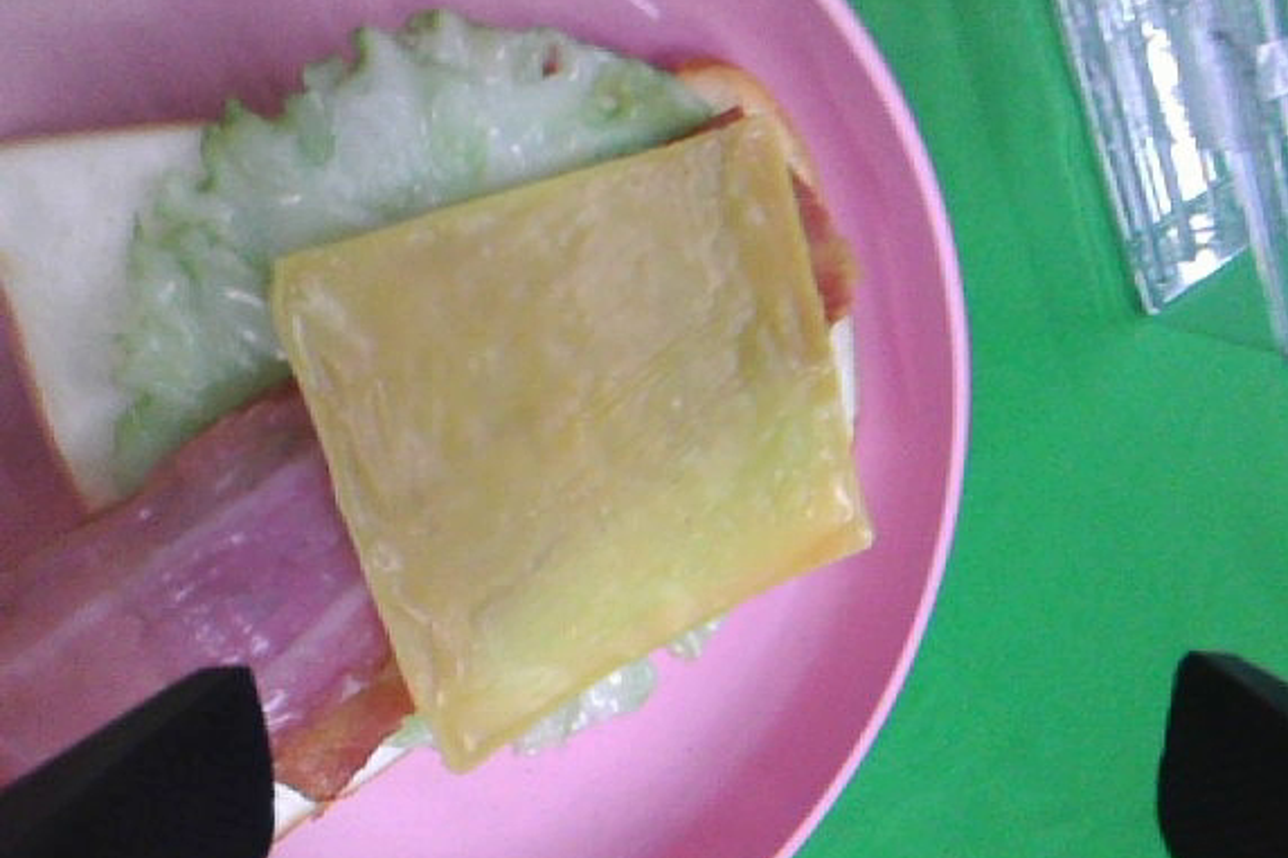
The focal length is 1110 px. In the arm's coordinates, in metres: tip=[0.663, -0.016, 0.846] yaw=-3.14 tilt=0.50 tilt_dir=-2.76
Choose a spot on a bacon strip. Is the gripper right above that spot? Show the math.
Bacon strip: pixel (206, 575)
Going straight down, the gripper lands at: (497, 551)
Offset right in the picture ≈ -0.045 m
Offset up in the picture ≈ -0.001 m
Picture right, in the arm's axes = (cos(yaw), sin(yaw)) = (cos(-3.14), sin(-3.14)) = (-1.000, -0.002)
Picture up, in the arm's axes = (-sin(yaw), cos(yaw)) = (0.002, -1.000)
Move = offset right × picture right + offset up × picture up = -0.045 × (-1.000, -0.002) + (-0.001) × (0.002, -1.000) = (0.045, 0.001) m
Target = tip + move = (0.663, -0.016) + (0.045, 0.001) = (0.708, -0.015) m
Length of the move = √(0.045² + 0.001²) = 0.045 m
Lined up (within 0.02 m)? 0.045 ≥ 0.02, so no
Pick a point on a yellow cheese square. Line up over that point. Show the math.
Yellow cheese square: pixel (575, 429)
Going straight down, the gripper lands at: (497, 551)
Offset right in the picture ≈ 0.014 m
Offset up in the picture ≈ 0.020 m
Picture right, in the arm's axes = (cos(yaw), sin(yaw)) = (cos(-3.14), sin(-3.14)) = (-1.000, -0.002)
Picture up, in the arm's axes = (-sin(yaw), cos(yaw)) = (0.002, -1.000)
Move = offset right × picture right + offset up × picture up = 0.014 × (-1.000, -0.002) + 0.020 × (0.002, -1.000) = (-0.014, -0.020) m
Target = tip + move = (0.663, -0.016) + (-0.014, -0.020) = (0.649, -0.036) m
Length of the move = √((-0.014)² + (-0.020)²) = 0.024 m
Lined up before the move (within 0.02 m)? 0.024 ≥ 0.02, so no
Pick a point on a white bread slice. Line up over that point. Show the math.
White bread slice: pixel (57, 251)
Going straight down, the gripper lands at: (497, 551)
Offset right in the picture ≈ -0.061 m
Offset up in the picture ≈ 0.049 m
Picture right, in the arm's axes = (cos(yaw), sin(yaw)) = (cos(-3.14), sin(-3.14)) = (-1.000, -0.002)
Picture up, in the arm's axes = (-sin(yaw), cos(yaw)) = (0.002, -1.000)
Move = offset right × picture right + offset up × picture up = -0.061 × (-1.000, -0.002) + 0.049 × (0.002, -1.000) = (0.061, -0.049) m
Target = tip + move = (0.663, -0.016) + (0.061, -0.049) = (0.724, -0.065) m
Length of the move = √(0.061² + (-0.049)²) = 0.078 m
Lined up before the move (within 0.02 m)? 0.078 ≥ 0.02, so no
